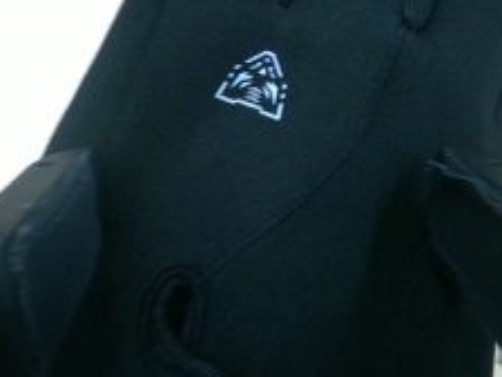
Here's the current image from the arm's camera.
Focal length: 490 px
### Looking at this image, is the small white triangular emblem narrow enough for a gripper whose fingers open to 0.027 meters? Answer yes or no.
yes

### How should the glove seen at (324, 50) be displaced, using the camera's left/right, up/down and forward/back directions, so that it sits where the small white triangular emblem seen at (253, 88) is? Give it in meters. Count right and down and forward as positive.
-0.016, +0.009, -0.002

